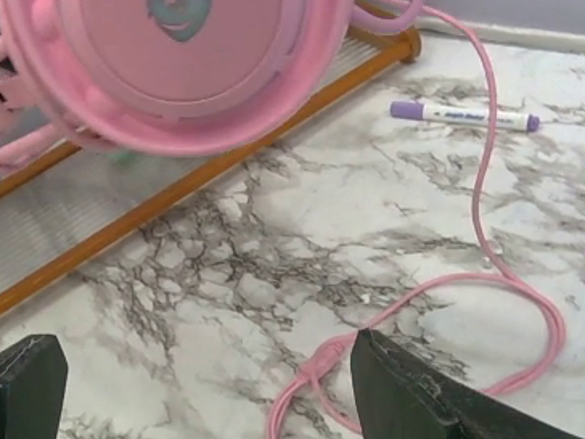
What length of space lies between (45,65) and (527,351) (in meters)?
0.33

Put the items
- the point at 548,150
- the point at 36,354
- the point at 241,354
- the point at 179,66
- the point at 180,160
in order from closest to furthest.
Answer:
1. the point at 36,354
2. the point at 179,66
3. the point at 241,354
4. the point at 548,150
5. the point at 180,160

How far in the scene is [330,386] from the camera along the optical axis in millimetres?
403

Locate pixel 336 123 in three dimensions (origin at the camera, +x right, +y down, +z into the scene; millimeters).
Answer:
(39, -88, 599)

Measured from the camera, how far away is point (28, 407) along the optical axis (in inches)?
4.66

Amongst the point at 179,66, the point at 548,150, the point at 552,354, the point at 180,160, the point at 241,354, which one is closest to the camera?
the point at 179,66

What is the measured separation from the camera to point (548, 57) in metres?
0.59

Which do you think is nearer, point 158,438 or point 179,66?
point 179,66

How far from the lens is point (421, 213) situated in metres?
0.49

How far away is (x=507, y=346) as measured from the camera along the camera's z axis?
1.296ft

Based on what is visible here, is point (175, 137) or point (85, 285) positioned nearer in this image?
point (175, 137)

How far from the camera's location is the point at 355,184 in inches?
21.02

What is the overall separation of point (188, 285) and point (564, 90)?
1.141 ft

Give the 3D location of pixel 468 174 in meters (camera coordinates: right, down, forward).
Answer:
(0.135, -0.034, 0.510)

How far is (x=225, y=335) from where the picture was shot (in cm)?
45.2

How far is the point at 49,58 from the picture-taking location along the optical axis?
16.8 centimetres

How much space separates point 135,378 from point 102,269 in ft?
0.42

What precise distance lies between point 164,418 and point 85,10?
0.32 metres

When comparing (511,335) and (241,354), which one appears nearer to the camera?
(511,335)

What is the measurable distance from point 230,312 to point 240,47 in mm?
318

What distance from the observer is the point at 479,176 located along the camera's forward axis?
49.4 cm

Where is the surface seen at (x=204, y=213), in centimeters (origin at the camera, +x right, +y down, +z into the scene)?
(-7.8, -0.5, 55.5)

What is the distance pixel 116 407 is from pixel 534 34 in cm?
49.5
